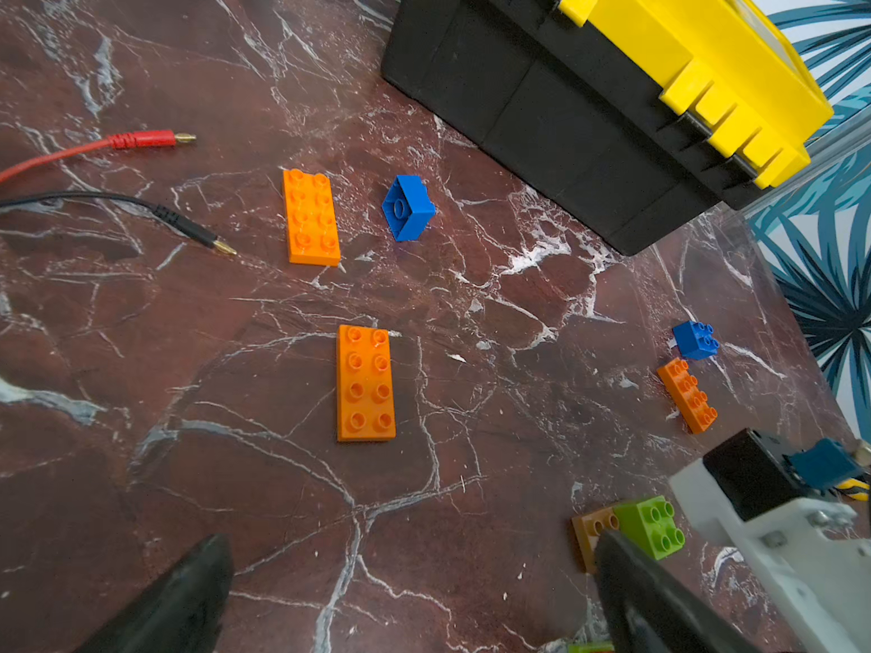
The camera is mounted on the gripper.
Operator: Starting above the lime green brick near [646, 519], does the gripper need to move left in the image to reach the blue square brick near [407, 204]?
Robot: yes
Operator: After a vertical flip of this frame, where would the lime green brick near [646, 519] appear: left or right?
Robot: right
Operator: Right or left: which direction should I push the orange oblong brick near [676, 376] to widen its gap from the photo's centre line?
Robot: right
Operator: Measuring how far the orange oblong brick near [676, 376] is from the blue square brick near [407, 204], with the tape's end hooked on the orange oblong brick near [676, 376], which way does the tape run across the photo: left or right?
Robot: left
